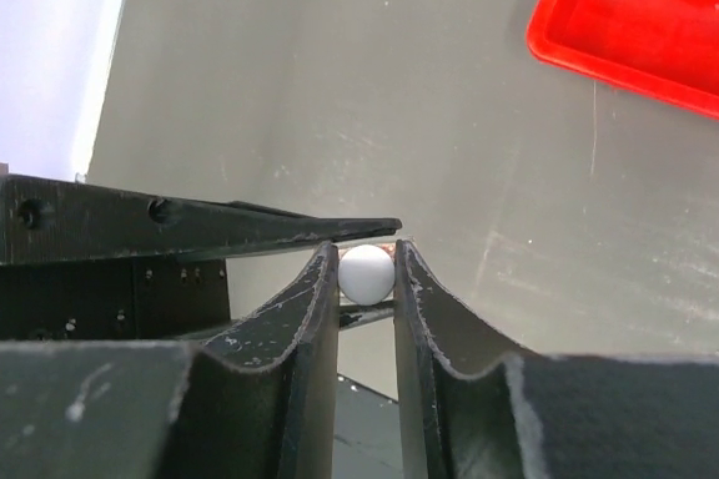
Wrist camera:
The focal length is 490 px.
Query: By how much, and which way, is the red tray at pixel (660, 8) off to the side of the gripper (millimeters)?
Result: Right by 237 millimeters
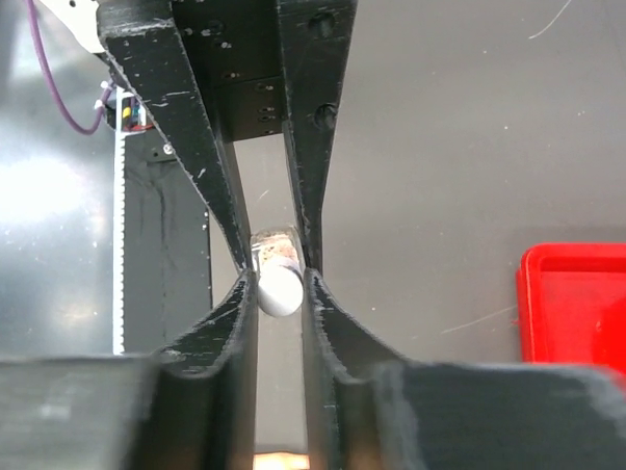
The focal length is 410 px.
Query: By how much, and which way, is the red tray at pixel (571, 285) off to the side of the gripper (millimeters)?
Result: Right by 307 millimeters
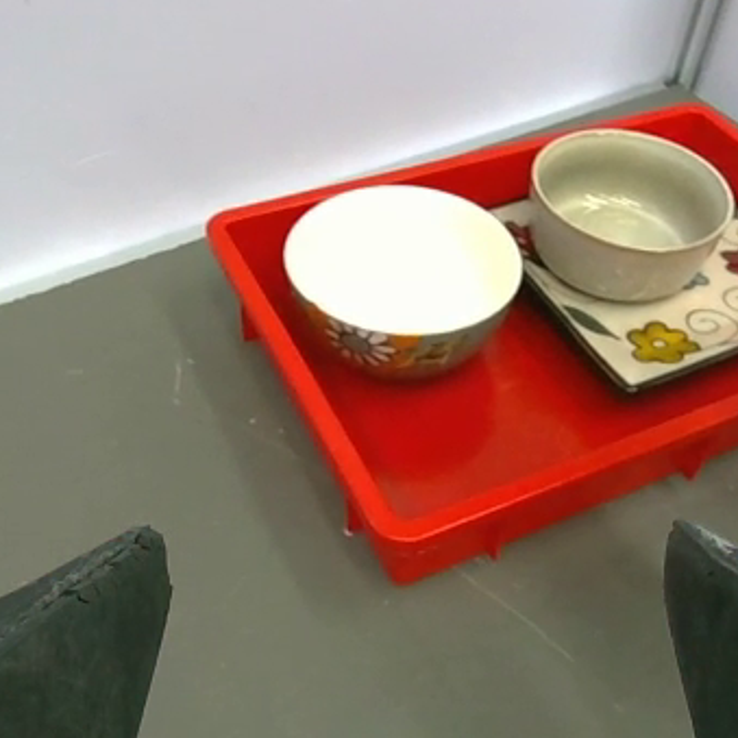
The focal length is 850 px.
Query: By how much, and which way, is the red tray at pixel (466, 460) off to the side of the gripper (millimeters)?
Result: Right by 35 millimeters
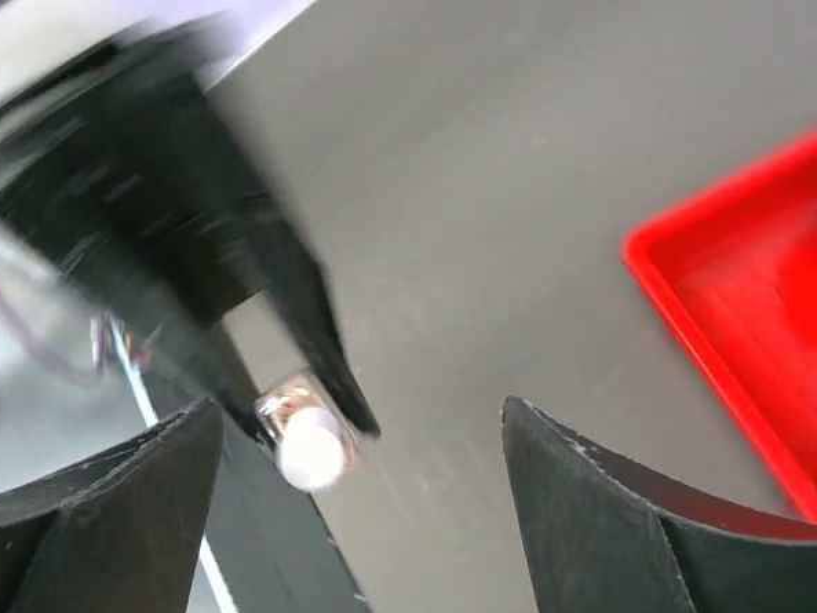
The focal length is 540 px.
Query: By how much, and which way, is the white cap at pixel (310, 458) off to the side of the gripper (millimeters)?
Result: Left by 15 millimeters
